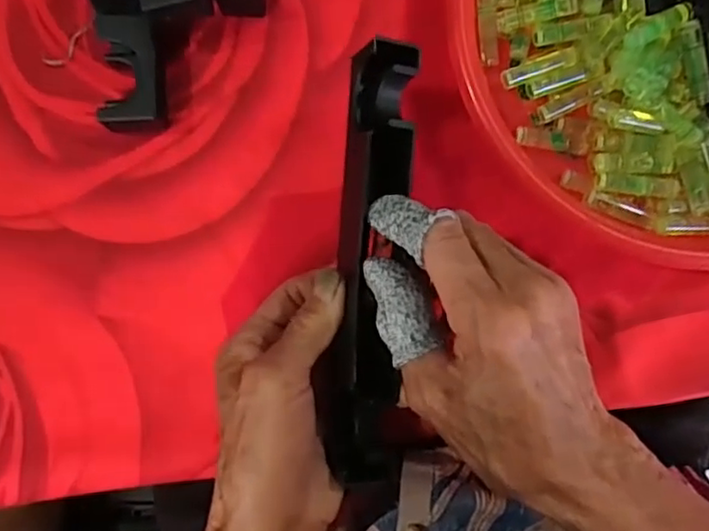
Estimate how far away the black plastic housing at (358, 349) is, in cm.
28.8
